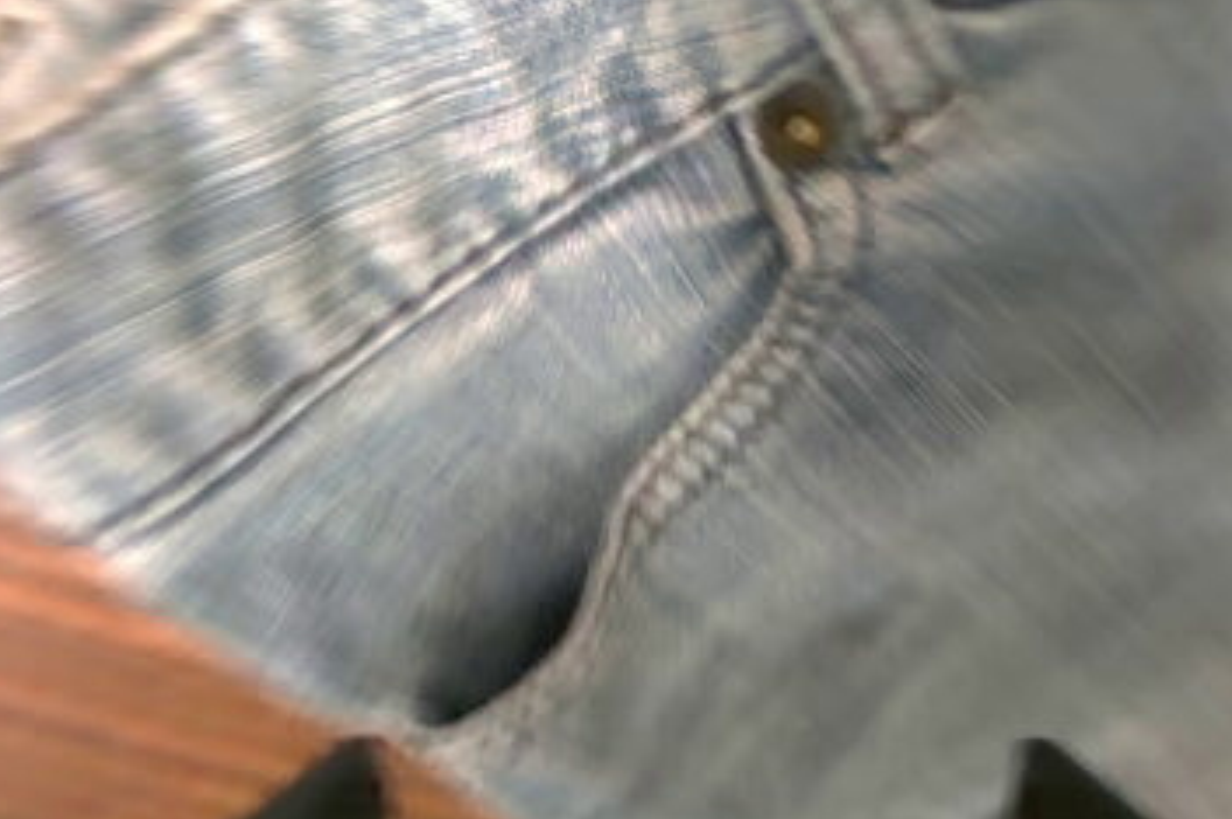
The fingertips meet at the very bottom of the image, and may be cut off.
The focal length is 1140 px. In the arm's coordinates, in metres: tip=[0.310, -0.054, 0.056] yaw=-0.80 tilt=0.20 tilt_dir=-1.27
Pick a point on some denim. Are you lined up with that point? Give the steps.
Denim: at (1202, 425)
Where the gripper would land: (615, 398)
Error right in the picture ~ 0.086 m
Error up in the picture ~ -0.012 m
Picture right, in the arm's axes = (cos(yaw), sin(yaw)) = (cos(-0.80), sin(-0.80)) = (0.697, -0.717)
Picture up, in the arm's axes = (-sin(yaw), cos(yaw)) = (0.717, 0.697)
Move = error right * picture right + error up * picture up = 0.086 * (0.697, -0.717) + (-0.012) * (0.717, 0.697) = (0.051, -0.070) m
Target = tip + move = (0.310, -0.054) + (0.051, -0.070) = (0.361, -0.124) m
Length of the move = sqrt(0.051**2 + (-0.070)**2) = 0.087 m
Lined up (within 0.02 m)? 0.087 >= 0.02, so no
